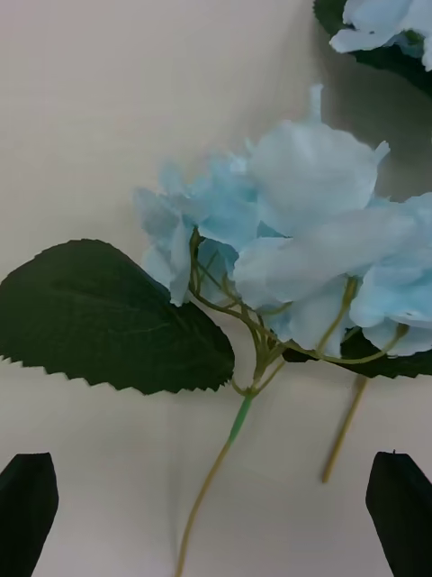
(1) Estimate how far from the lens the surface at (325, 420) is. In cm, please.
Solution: The camera is 20.7 cm from the surface at (325, 420).
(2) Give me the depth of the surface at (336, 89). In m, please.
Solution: Close to 0.187 m.
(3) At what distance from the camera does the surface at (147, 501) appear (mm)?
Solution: 209 mm or so.
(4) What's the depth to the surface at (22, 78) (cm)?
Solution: Approximately 18.1 cm.
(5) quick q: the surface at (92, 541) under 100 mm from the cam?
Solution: no
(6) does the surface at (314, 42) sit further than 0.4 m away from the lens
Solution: no
